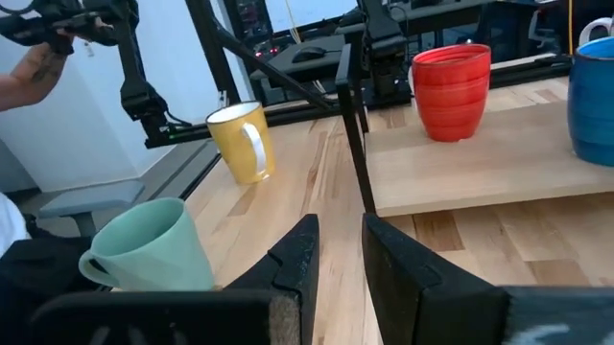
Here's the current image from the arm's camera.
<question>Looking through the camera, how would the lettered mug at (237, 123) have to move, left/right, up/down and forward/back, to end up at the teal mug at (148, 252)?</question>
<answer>28 millimeters to the left; 142 millimeters down; 200 millimeters back</answer>
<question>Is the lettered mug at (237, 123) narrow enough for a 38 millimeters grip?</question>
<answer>no</answer>
